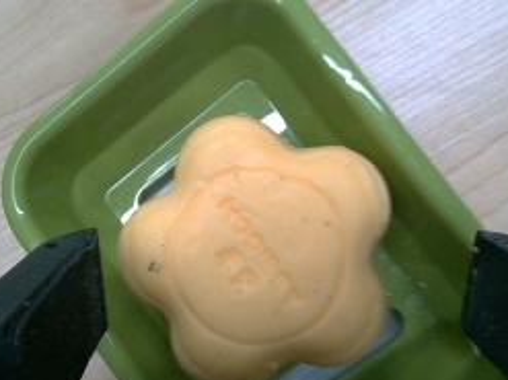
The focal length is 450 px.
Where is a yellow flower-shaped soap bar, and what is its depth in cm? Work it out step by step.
Pixel: (245, 247)
Opposite edges: (119, 247), (370, 261)
Apparent size = √((370 - 119)² + (261 - 247)²) = 251 px
True size ≈ 5.4 cm
Depth = focal length × true size / apparent size = 450 × 5.4 / 251 = 9.7 cm
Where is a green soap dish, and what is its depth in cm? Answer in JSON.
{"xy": [227, 56], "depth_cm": 12.5}
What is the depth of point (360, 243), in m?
0.10
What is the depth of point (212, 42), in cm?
11.8
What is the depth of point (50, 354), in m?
0.07
